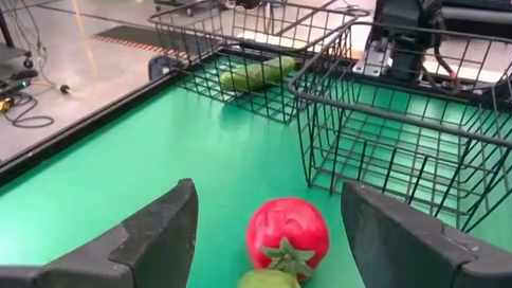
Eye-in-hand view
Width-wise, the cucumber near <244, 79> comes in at 4.3 centimetres.
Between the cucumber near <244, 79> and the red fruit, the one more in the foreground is the red fruit.
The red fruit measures 6.5 centimetres across.
